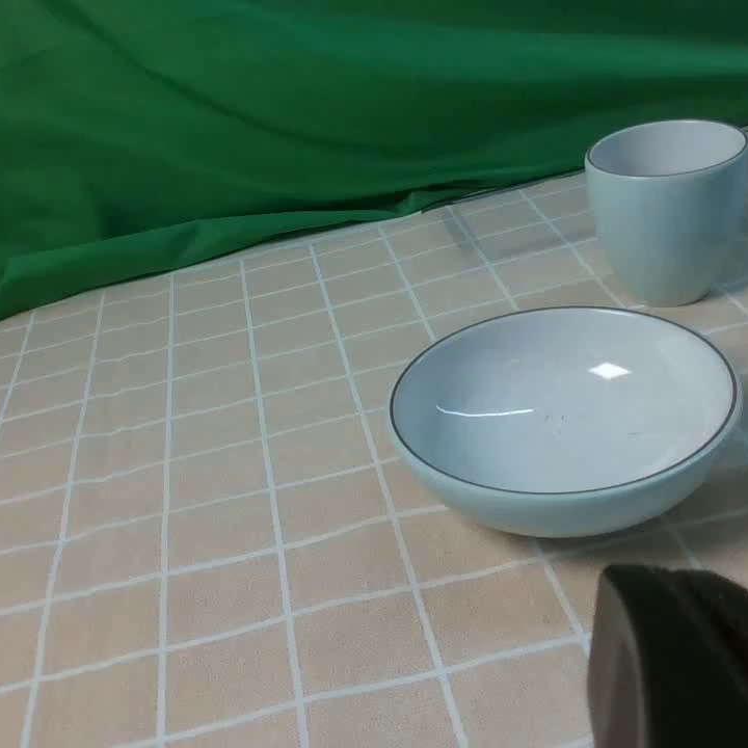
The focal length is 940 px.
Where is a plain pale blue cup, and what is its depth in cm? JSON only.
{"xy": [668, 209], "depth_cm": 42.6}
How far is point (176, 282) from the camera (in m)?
0.618
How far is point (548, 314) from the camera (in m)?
0.397
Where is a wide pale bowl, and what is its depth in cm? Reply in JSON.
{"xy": [561, 416], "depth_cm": 40.1}
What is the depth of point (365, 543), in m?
0.368
